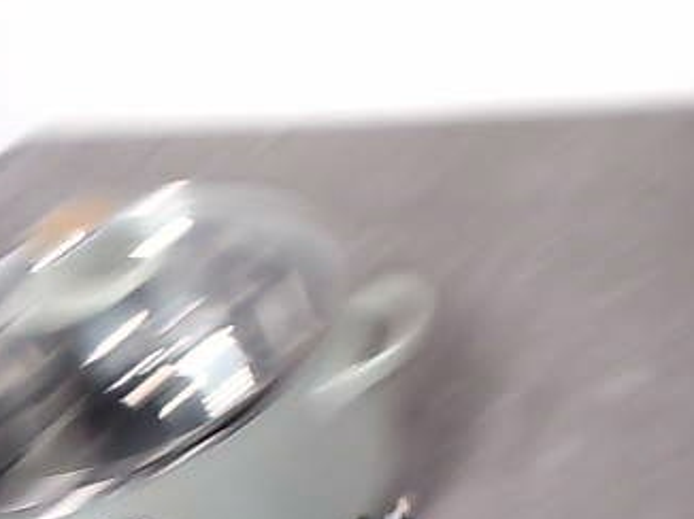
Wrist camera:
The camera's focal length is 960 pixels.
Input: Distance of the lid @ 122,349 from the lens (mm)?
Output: 558
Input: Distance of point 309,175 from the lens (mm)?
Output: 863
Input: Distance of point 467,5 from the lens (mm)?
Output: 824
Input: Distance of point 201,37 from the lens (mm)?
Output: 963
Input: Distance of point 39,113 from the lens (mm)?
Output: 1084
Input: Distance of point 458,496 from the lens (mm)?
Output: 510
